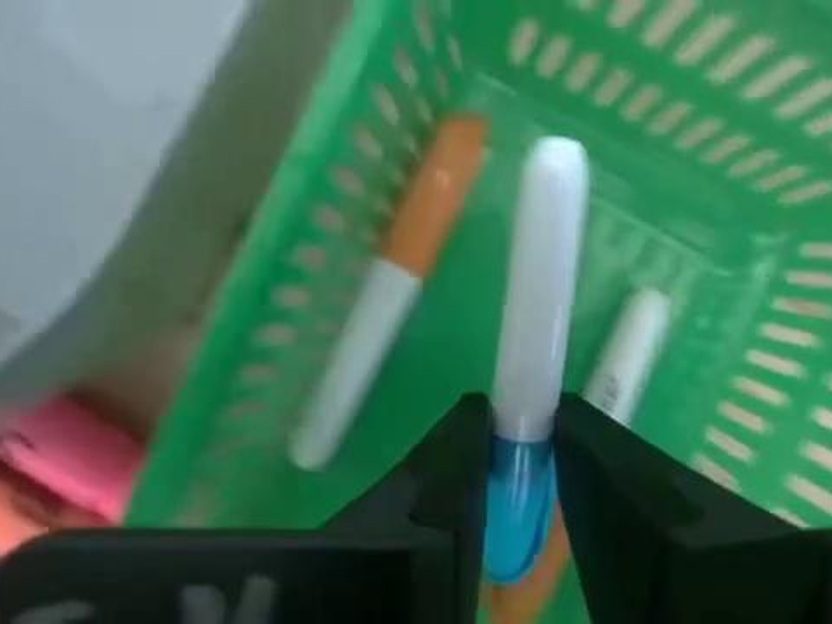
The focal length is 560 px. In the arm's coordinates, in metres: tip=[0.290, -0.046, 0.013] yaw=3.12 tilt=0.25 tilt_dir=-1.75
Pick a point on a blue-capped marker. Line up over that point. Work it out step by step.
Blue-capped marker: pixel (536, 297)
Where the gripper would land: (521, 411)
Offset right in the picture ≈ -0.001 m
Offset up in the picture ≈ 0.024 m
Picture right, in the arm's axes = (cos(yaw), sin(yaw)) = (cos(3.12), sin(3.12)) = (-1.000, 0.022)
Picture up, in the arm's axes = (-sin(yaw), cos(yaw)) = (-0.022, -1.000)
Move = offset right × picture right + offset up × picture up = -0.001 × (-1.000, 0.022) + 0.024 × (-0.022, -1.000) = (0.000, -0.024) m
Goal = tip + move = (0.290, -0.046) + (0.000, -0.024) = (0.290, -0.070) m
Length of the move = √(0.000² + (-0.024)²) = 0.024 m
Lined up already (within 0.02 m)? 0.024 ≥ 0.02, so no
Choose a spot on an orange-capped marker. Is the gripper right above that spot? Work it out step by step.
Orange-capped marker: pixel (387, 297)
Where the gripper would land: (521, 411)
Offset right in the picture ≈ -0.027 m
Offset up in the picture ≈ 0.021 m
Picture right, in the arm's axes = (cos(yaw), sin(yaw)) = (cos(3.12), sin(3.12)) = (-1.000, 0.022)
Picture up, in the arm's axes = (-sin(yaw), cos(yaw)) = (-0.022, -1.000)
Move = offset right × picture right + offset up × picture up = -0.027 × (-1.000, 0.022) + 0.021 × (-0.022, -1.000) = (0.027, -0.022) m
Goal = tip + move = (0.290, -0.046) + (0.027, -0.022) = (0.317, -0.068) m
Length of the move = √(0.027² + (-0.022)²) = 0.035 m
Lined up (within 0.02 m)? 0.035 ≥ 0.02, so no
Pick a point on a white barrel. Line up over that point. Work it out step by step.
White barrel: pixel (541, 243)
Where the gripper would land: (521, 411)
Offset right in the picture ≈ 0.000 m
Offset up in the picture ≈ 0.032 m
Picture right, in the arm's axes = (cos(yaw), sin(yaw)) = (cos(3.12), sin(3.12)) = (-1.000, 0.022)
Picture up, in the arm's axes = (-sin(yaw), cos(yaw)) = (-0.022, -1.000)
Move = offset right × picture right + offset up × picture up = 0.000 × (-1.000, 0.022) + 0.032 × (-0.022, -1.000) = (-0.001, -0.032) m
Goal = tip + move = (0.290, -0.046) + (-0.001, -0.032) = (0.289, -0.078) m
Length of the move = √((-0.001)² + (-0.032)²) = 0.032 m
Lined up already (within 0.02 m)? 0.032 ≥ 0.02, so no
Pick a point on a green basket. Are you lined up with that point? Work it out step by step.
Green basket: pixel (725, 226)
Where the gripper would land: (521, 411)
Offset right in the picture ≈ 0.051 m
Offset up in the picture ≈ 0.037 m
Picture right, in the arm's axes = (cos(yaw), sin(yaw)) = (cos(3.12), sin(3.12)) = (-1.000, 0.022)
Picture up, in the arm's axes = (-sin(yaw), cos(yaw)) = (-0.022, -1.000)
Move = offset right × picture right + offset up × picture up = 0.051 × (-1.000, 0.022) + 0.037 × (-0.022, -1.000) = (-0.052, -0.036) m
Goal = tip + move = (0.290, -0.046) + (-0.052, -0.036) = (0.238, -0.082) m
Length of the move = √((-0.052)² + (-0.036)²) = 0.063 m
Lined up (within 0.02 m)? 0.063 ≥ 0.02, so no
